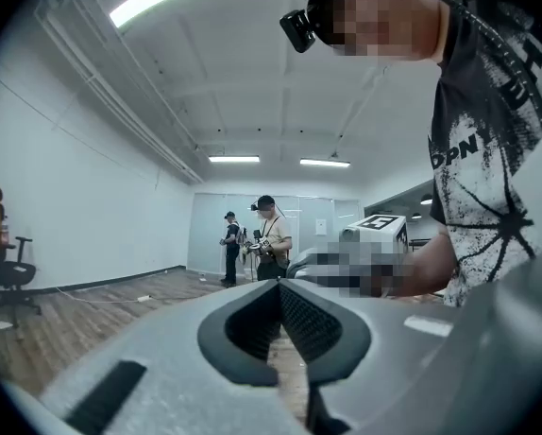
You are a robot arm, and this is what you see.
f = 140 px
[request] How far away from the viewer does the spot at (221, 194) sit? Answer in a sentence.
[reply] Seen from the camera, the spot at (221, 194) lies at a depth of 426.5 cm.
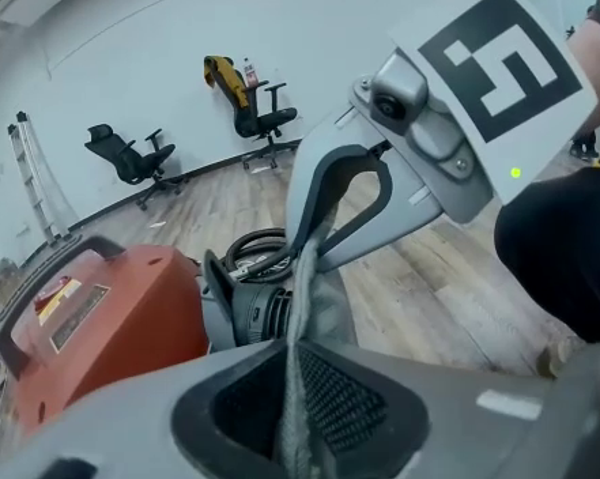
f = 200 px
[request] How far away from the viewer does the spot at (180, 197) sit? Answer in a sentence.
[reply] Seen from the camera, the spot at (180, 197) lies at a depth of 186.7 cm.
